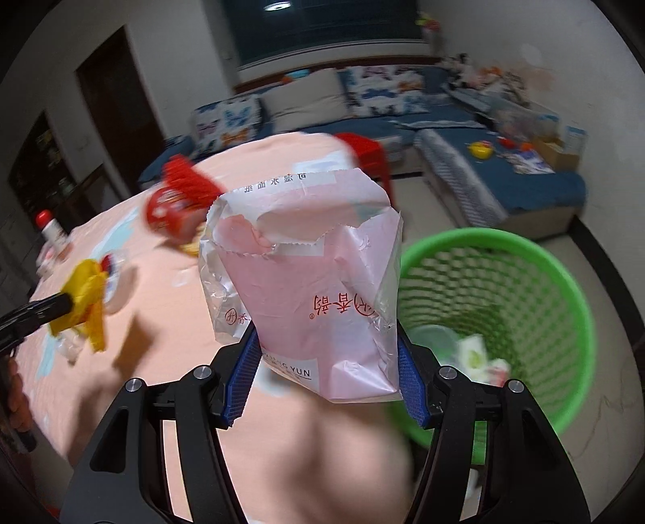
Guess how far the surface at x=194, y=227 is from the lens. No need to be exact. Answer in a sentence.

The z-distance from the camera to the surface at x=194, y=227 is 29 centimetres.

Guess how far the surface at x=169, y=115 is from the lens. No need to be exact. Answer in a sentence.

The z-distance from the camera to the surface at x=169, y=115 is 171 centimetres.

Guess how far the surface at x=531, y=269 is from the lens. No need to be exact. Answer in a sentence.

The z-distance from the camera to the surface at x=531, y=269 is 24 centimetres.

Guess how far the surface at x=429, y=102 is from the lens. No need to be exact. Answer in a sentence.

The z-distance from the camera to the surface at x=429, y=102 is 158 centimetres.

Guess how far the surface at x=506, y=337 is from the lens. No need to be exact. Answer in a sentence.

The z-distance from the camera to the surface at x=506, y=337 is 31 centimetres.

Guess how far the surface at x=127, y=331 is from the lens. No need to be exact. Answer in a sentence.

The z-distance from the camera to the surface at x=127, y=331 is 23 centimetres.

